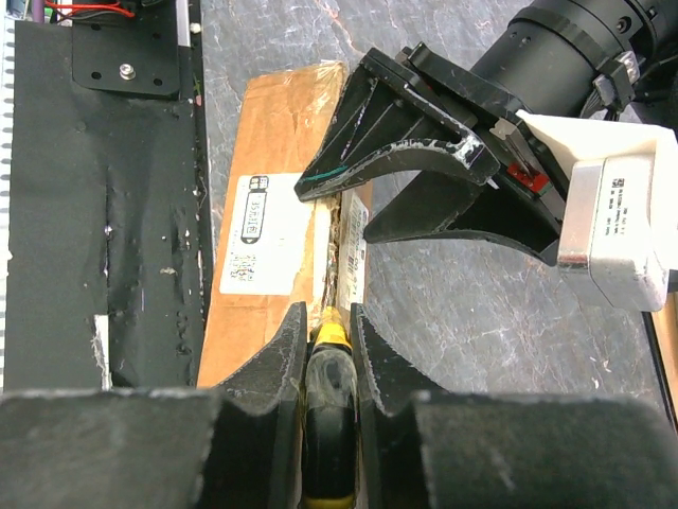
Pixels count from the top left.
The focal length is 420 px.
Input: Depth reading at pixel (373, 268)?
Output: Approximately 13.5 inches.
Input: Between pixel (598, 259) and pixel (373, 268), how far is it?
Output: 8.7 inches or so.
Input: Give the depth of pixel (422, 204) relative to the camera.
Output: Pixel (422, 204) sits about 9.9 inches away.
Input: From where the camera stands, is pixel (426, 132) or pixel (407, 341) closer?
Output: Pixel (426, 132).
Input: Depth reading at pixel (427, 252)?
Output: About 14.4 inches.
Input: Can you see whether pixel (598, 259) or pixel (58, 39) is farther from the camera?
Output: Pixel (58, 39).
